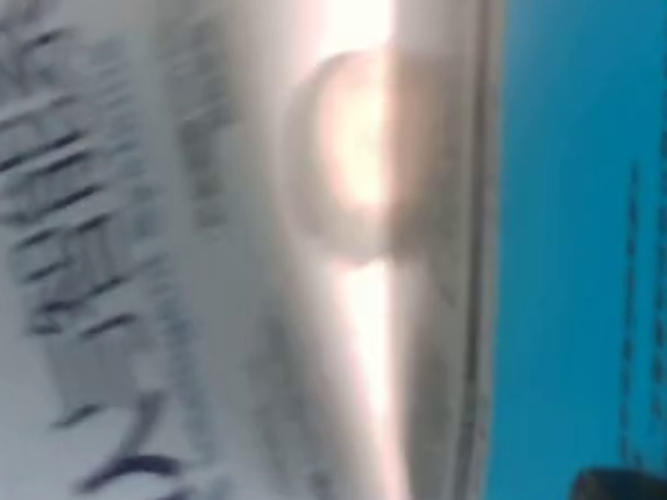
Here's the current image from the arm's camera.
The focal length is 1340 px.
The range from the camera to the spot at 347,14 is 0.348 meters.
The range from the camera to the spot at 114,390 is 0.277 meters.
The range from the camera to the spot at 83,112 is 0.271 meters.
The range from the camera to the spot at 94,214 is 0.273 meters.
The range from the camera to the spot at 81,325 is 0.270 meters.
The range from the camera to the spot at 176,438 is 0.290 meters.
